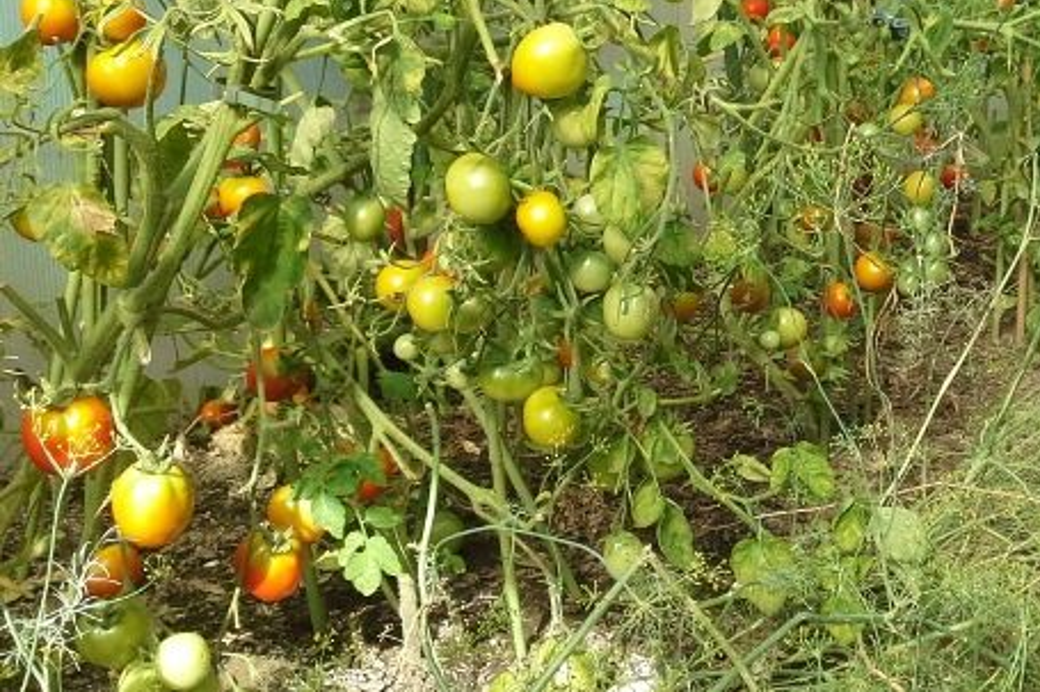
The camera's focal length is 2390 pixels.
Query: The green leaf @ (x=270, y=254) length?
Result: 0.1 meters.
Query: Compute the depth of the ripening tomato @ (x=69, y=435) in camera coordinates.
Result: 1.6 meters.
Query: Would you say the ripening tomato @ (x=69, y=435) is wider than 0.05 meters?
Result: Yes.
